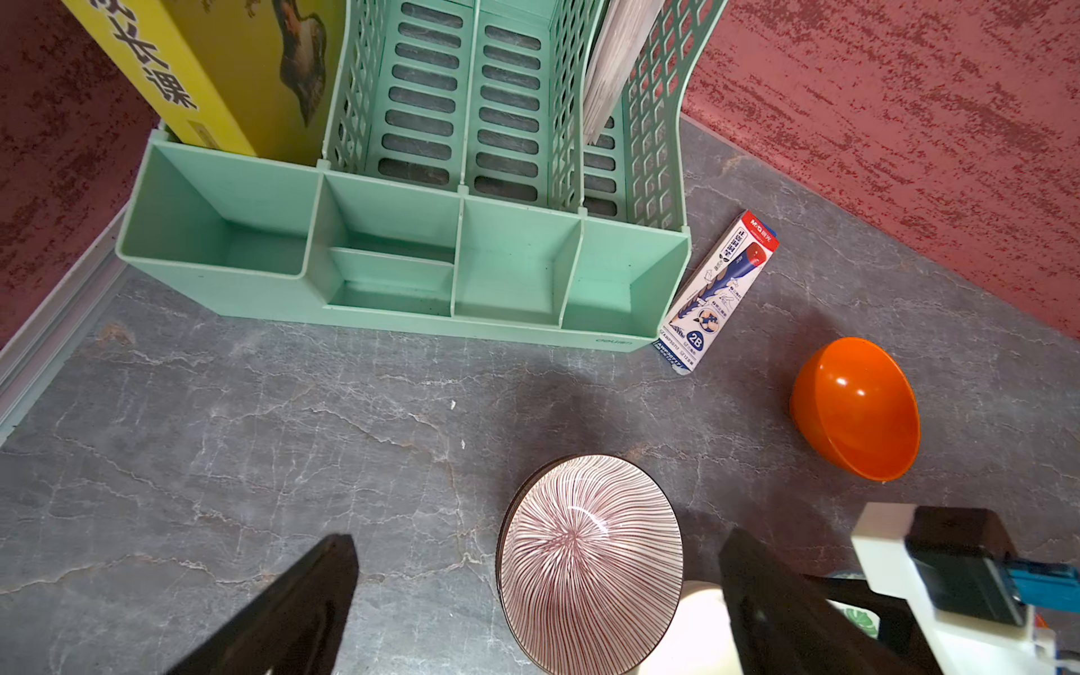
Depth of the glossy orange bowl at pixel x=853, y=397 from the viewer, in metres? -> 0.360 m
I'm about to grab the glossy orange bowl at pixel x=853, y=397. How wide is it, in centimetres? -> 11.9 cm
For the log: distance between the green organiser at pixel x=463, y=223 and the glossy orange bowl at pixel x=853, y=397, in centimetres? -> 38.7 cm
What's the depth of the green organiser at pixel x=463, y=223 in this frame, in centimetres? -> 25.9 cm
